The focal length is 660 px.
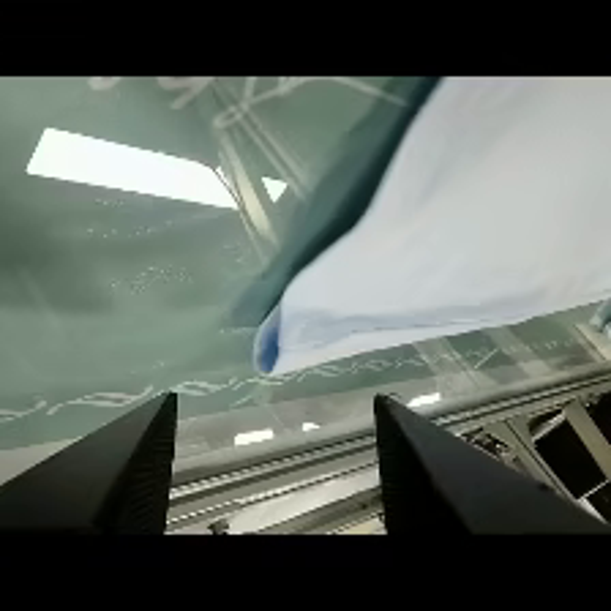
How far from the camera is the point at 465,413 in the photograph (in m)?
0.461

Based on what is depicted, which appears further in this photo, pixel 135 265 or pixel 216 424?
pixel 216 424

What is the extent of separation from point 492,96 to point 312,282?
0.245 feet

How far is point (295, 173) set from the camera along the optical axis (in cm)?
16.4

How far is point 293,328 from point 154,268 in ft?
0.242

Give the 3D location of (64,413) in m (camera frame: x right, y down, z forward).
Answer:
(-0.066, 0.029, 0.195)

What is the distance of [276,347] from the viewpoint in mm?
232

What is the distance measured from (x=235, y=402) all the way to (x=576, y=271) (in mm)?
197

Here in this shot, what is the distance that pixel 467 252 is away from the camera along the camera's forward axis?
0.249m

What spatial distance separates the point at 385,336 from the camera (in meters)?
0.274

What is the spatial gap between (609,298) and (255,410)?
0.870 feet

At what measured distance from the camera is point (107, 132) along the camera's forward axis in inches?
4.95

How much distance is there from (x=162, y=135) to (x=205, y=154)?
0.042 feet

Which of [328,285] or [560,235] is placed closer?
[328,285]

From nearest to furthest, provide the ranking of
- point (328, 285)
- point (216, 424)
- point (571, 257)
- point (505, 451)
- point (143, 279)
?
point (143, 279), point (328, 285), point (216, 424), point (571, 257), point (505, 451)

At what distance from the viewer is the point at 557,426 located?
0.669 m

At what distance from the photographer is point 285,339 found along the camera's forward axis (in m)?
0.230

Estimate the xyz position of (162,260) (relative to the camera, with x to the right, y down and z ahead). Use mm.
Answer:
(-31, -14, 163)

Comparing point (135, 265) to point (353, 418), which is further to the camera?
point (353, 418)

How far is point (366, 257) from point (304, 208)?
4.3 cm

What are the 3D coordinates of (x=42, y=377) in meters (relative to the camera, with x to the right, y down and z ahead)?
(-0.065, 0.017, 0.176)

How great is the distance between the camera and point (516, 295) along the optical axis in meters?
0.319

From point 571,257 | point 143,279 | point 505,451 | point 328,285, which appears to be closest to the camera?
point 143,279
